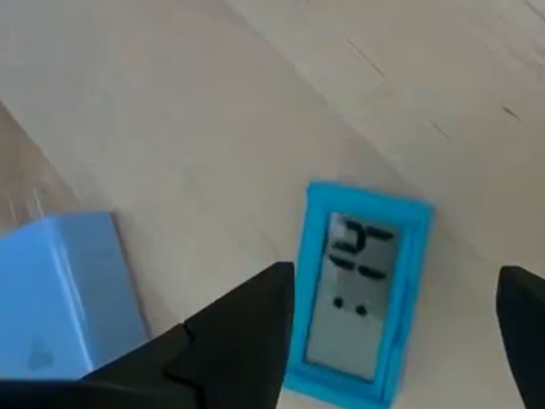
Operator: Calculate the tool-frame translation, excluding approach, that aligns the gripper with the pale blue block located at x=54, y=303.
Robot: The in-plane displacement from the gripper axis to the pale blue block located at x=54, y=303 amounts to 10.5 cm to the left and 3.1 cm down.
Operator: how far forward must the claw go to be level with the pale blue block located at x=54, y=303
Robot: Along the tool axis, the pale blue block located at x=54, y=303 sits beyond the tool tip by 4.1 cm.
